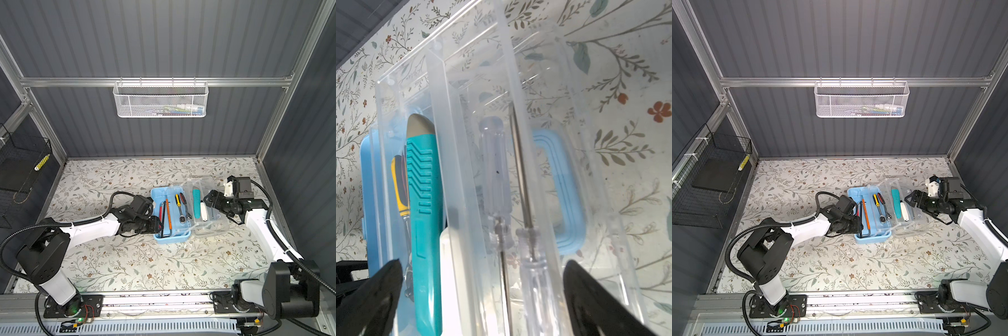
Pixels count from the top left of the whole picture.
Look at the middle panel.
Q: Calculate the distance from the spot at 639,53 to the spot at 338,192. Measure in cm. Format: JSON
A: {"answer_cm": 64.2}
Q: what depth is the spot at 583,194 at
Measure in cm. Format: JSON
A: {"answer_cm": 21.0}
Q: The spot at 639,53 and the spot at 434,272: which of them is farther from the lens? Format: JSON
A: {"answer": "spot at 639,53"}
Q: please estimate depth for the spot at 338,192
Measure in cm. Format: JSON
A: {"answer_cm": 44.9}
